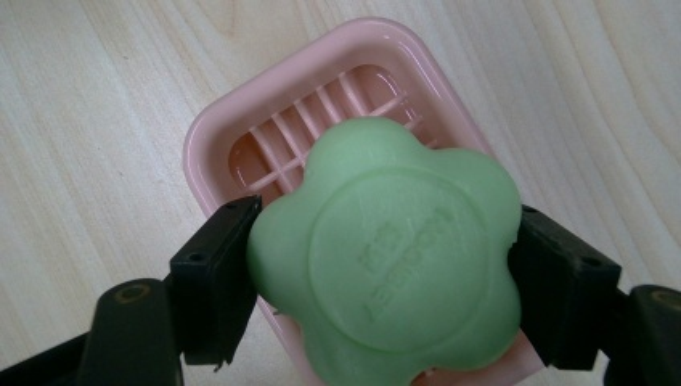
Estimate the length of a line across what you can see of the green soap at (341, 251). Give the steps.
True size ≈ 5.7 cm
Endpoints: (248, 251), (506, 251)
Size in pixels = 506 − 248 = 258 px
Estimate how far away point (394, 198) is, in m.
0.069
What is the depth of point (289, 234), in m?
0.073
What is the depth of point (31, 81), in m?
0.142
